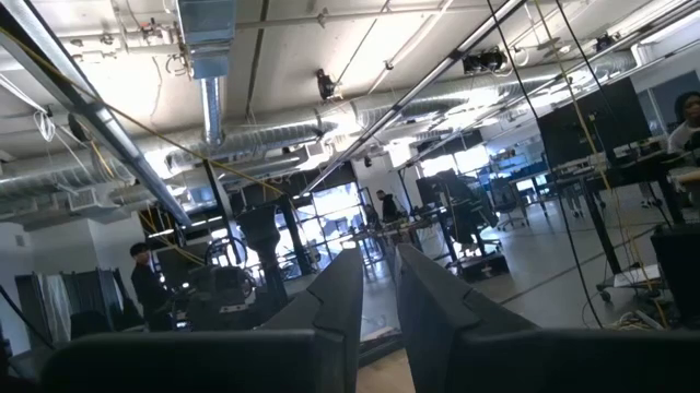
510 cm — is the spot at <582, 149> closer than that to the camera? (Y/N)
Y.

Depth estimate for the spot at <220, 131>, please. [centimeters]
Roughly 392.8 cm from the viewpoint.

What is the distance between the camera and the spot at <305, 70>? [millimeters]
It's 3979 mm away.

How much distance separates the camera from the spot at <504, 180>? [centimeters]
It's 516.2 cm away.

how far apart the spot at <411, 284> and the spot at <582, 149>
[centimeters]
Estimated: 295.9 cm.

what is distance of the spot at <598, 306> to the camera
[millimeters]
Depth: 2747 mm.

